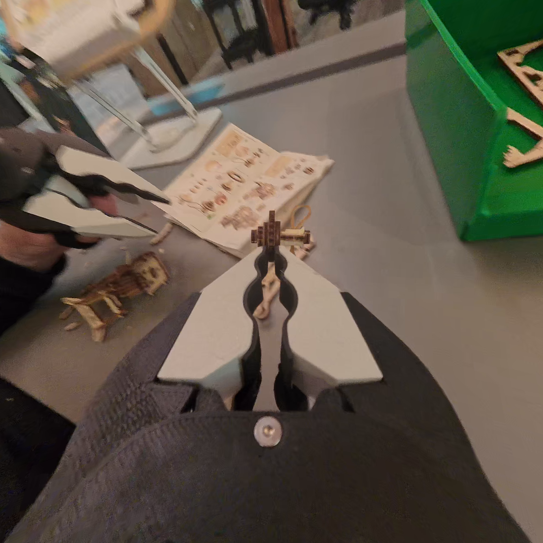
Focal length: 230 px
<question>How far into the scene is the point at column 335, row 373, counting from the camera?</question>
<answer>Around 2.6 inches.</answer>
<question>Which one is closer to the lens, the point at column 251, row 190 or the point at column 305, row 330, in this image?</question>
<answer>The point at column 305, row 330.</answer>
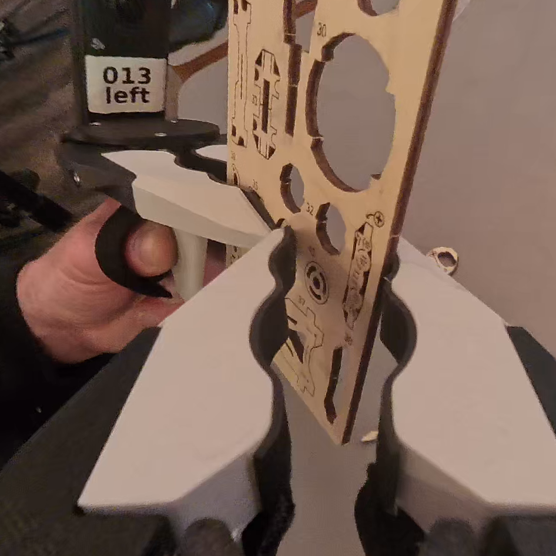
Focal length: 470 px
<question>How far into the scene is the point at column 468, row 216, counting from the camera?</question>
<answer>Around 9.8 inches.</answer>
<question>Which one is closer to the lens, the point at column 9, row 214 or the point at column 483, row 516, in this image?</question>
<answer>The point at column 483, row 516.</answer>
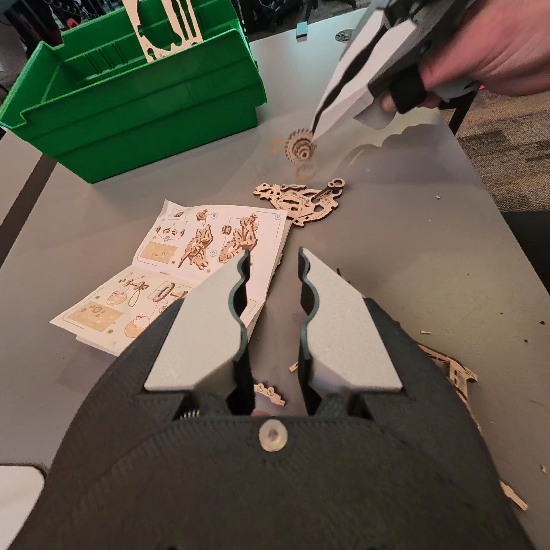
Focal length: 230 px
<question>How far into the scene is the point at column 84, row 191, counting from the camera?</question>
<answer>Around 13.4 inches.</answer>
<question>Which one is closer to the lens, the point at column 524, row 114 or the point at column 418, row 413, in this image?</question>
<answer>The point at column 418, row 413.</answer>
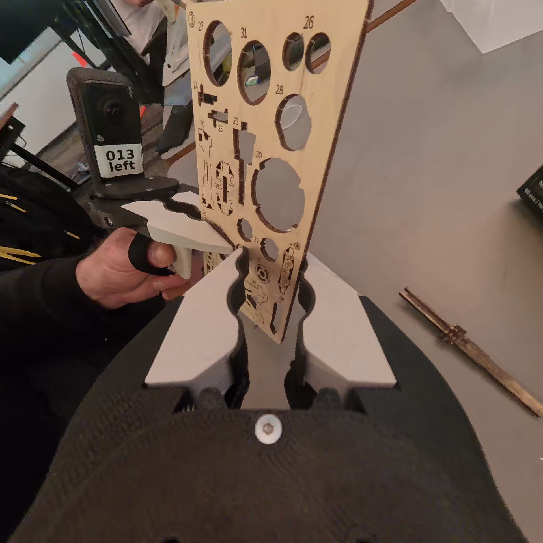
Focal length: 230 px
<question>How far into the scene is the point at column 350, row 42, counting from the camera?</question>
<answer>Around 2.8 inches.</answer>
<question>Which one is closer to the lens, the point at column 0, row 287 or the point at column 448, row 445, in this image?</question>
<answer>The point at column 448, row 445.</answer>
